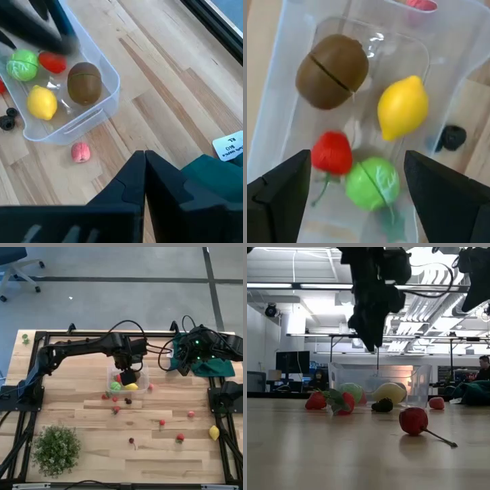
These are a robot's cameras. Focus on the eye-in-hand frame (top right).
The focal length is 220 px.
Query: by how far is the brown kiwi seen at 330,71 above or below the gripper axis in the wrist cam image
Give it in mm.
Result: 36 up
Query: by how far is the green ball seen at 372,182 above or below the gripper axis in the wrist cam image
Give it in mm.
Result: 59 down
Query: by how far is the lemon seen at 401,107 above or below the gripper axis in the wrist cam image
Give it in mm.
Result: 6 up
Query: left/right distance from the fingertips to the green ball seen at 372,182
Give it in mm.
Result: 16 to the right
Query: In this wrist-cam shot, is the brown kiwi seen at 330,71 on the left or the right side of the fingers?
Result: left
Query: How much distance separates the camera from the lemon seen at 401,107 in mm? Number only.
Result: 183
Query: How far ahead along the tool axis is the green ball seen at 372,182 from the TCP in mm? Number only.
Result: 67
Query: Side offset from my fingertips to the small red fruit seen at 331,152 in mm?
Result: 20 to the left
